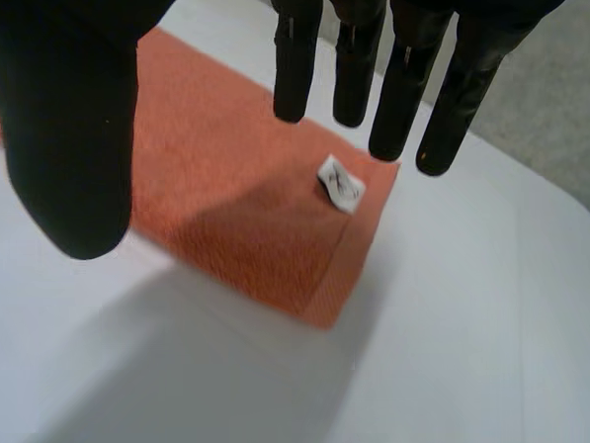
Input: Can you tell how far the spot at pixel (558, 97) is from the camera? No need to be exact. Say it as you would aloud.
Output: Twenty-one inches.
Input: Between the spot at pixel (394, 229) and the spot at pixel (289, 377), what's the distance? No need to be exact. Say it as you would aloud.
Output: Six inches.
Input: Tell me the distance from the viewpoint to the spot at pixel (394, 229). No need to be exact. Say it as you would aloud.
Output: Eleven inches.
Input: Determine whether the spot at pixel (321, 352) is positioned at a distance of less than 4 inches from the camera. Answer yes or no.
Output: No.
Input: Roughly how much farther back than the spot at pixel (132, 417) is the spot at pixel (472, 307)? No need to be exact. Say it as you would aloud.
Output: Five inches.
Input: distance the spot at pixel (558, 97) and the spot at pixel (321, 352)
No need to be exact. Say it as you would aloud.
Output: Twenty-one inches.
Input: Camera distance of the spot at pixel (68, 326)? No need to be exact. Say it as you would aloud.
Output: Five inches.
